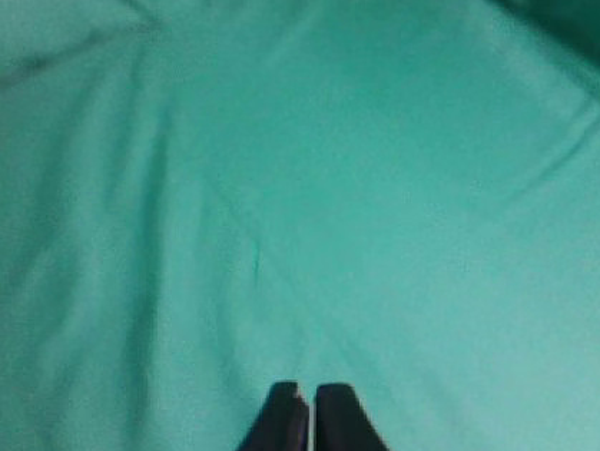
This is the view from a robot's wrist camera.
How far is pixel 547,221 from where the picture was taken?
25.1 in.

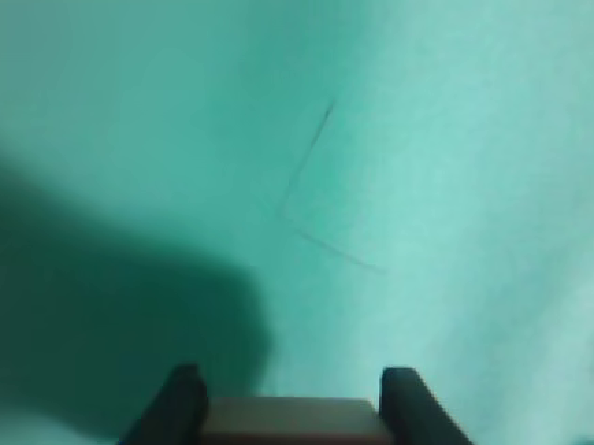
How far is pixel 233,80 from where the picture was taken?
6.0 in.

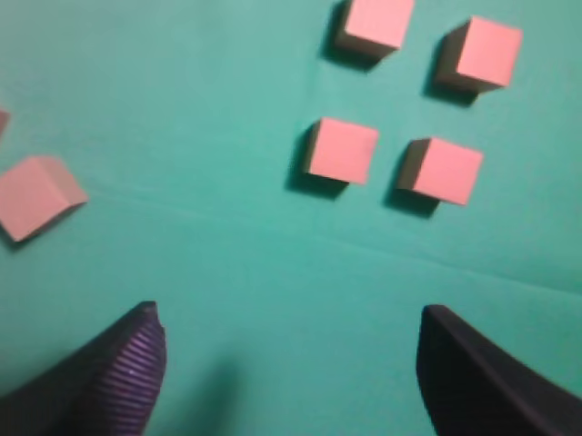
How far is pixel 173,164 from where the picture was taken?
10.0 in.

